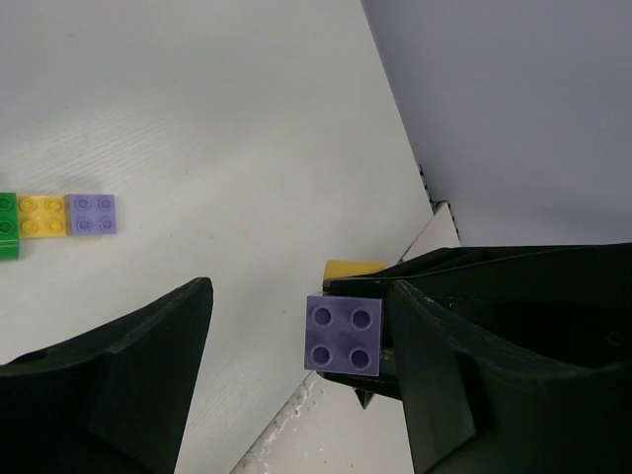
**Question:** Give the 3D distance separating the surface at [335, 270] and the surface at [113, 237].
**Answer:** around 22.4 cm

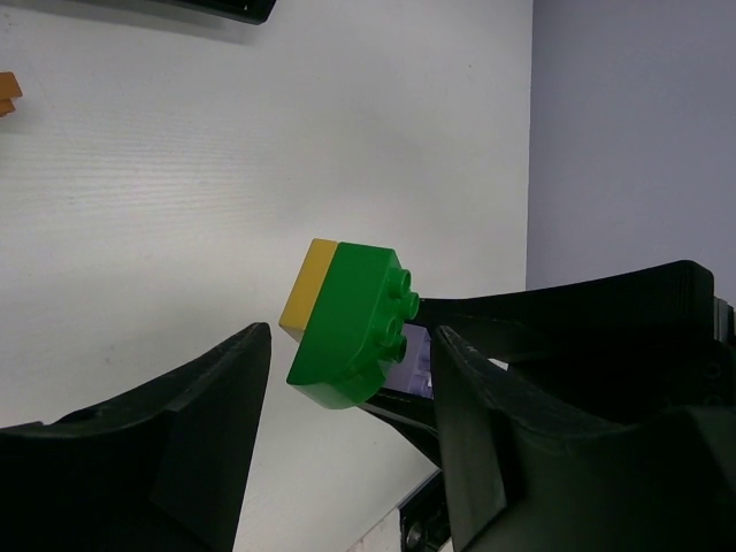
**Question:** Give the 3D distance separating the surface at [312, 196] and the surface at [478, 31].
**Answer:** around 32.0 cm

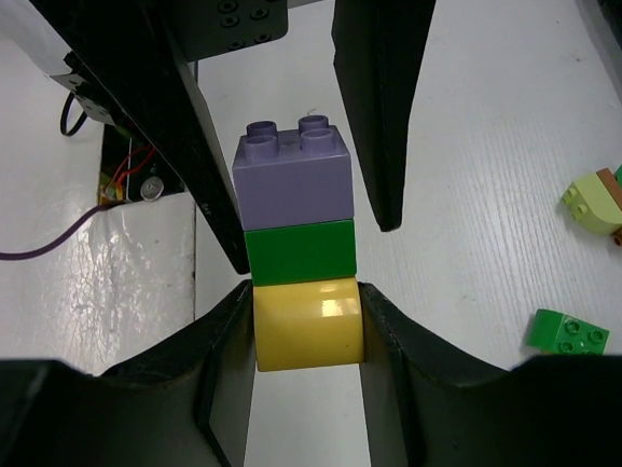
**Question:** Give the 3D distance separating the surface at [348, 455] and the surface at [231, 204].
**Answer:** around 30.8 cm

